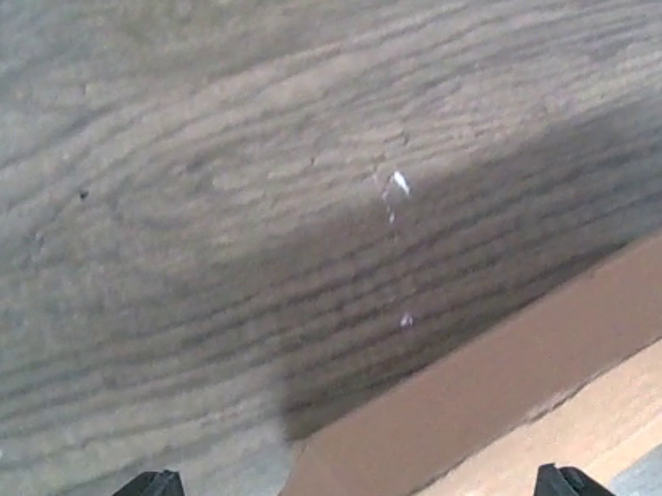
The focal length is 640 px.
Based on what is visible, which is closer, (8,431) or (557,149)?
(8,431)

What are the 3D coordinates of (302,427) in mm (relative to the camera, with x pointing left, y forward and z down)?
(12, 267, 76)

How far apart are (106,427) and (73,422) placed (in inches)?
0.53

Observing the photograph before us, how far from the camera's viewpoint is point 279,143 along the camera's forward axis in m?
0.298

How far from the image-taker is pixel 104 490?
259 mm

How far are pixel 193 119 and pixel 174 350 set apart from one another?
0.107 meters

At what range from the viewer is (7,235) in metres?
0.283

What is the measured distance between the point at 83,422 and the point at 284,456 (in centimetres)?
8.5

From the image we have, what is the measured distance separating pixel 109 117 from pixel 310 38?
10.2 centimetres

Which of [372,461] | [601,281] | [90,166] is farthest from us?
[90,166]

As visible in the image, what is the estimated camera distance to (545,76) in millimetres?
311

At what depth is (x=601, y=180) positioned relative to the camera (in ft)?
0.980

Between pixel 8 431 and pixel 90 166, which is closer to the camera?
pixel 8 431

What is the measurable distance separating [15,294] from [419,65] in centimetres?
21.1

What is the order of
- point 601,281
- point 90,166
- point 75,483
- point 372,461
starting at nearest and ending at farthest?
1. point 372,461
2. point 601,281
3. point 75,483
4. point 90,166

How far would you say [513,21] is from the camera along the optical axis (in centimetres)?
31.7

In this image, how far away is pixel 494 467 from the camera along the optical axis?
162 mm

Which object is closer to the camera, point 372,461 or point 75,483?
point 372,461

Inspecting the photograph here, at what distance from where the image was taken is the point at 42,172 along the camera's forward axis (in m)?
0.290

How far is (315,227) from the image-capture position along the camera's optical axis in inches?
11.36

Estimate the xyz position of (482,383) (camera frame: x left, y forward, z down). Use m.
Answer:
(-0.039, 0.162, 0.035)

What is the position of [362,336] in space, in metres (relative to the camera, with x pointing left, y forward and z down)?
(-0.014, 0.277, 0.039)

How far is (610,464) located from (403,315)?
124mm
